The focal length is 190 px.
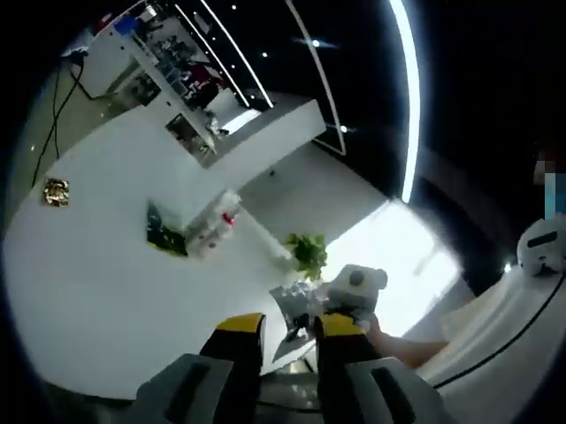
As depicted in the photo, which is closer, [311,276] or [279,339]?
[279,339]

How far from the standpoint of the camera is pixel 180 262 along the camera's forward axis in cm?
36.8

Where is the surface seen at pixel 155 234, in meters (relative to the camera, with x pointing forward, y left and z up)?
(0.330, 0.298, -0.008)

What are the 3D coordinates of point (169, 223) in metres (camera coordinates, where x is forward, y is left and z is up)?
(0.408, 0.315, 0.020)

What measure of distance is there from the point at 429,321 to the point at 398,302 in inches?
23.11

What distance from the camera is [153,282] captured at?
256 millimetres

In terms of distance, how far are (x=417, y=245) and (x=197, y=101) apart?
457.1 centimetres

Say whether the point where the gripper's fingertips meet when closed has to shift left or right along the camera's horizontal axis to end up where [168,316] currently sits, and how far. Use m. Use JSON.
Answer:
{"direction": "left", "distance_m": 0.204}

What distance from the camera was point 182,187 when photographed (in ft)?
1.998

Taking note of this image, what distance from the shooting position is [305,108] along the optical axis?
2.519 meters

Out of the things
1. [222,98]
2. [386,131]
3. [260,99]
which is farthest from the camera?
[222,98]

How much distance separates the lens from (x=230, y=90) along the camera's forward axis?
489.9 centimetres

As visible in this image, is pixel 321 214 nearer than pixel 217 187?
No

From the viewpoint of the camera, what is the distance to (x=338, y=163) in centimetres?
334.2

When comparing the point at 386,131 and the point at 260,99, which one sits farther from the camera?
the point at 260,99

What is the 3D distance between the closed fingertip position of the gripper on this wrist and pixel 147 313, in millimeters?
244

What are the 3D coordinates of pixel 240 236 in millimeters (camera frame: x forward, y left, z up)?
(913, 258, -28)

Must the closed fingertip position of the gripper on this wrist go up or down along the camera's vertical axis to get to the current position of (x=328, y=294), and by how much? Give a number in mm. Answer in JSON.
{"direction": "down", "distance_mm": 45}

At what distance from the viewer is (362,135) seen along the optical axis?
2.743 metres

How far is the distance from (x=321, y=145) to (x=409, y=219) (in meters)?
2.384

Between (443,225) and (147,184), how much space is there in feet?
11.070

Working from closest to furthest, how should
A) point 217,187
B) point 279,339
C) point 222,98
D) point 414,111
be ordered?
point 279,339, point 217,187, point 414,111, point 222,98

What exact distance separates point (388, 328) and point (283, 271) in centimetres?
180.8

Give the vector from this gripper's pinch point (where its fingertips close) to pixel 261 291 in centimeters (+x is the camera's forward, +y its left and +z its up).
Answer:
(56.4, 11.4, -18.5)

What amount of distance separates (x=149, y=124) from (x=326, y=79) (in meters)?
2.512

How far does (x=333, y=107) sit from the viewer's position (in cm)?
247.2

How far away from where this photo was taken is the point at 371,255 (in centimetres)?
248.4
